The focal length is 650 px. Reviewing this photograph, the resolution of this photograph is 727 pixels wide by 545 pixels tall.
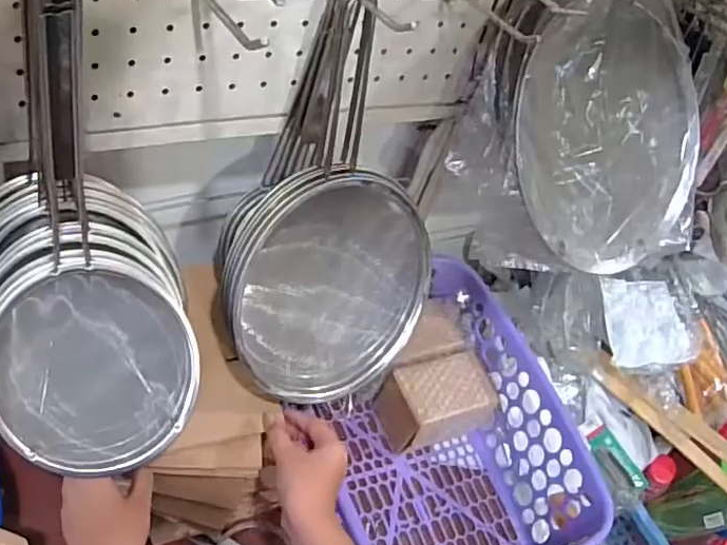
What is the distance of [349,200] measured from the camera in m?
0.614

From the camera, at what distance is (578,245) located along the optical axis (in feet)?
2.155

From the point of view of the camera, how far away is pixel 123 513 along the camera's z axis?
0.467 meters

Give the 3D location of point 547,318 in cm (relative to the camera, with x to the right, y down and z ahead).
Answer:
(27.1, 6.8, 91.8)

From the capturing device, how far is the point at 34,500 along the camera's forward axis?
2.043 ft

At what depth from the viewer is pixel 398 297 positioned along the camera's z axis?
2.143 feet

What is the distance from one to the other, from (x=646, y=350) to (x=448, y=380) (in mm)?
357

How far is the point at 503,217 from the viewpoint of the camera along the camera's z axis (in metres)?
0.629

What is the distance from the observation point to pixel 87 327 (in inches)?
17.71

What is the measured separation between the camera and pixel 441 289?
0.900 m

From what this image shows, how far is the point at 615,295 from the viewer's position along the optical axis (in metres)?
0.989

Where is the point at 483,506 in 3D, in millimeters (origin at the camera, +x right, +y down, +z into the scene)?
(171, 301, 806)

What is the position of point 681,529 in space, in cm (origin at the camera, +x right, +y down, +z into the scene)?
(56.6, 42.5, 94.6)
